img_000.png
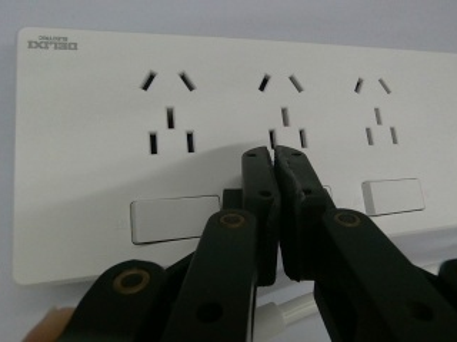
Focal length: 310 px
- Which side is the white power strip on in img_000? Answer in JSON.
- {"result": "left"}
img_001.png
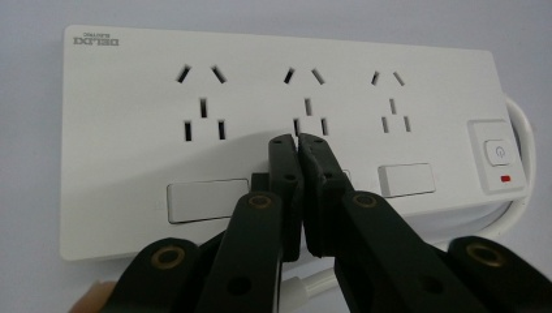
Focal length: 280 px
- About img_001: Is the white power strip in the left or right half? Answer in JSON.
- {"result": "left"}
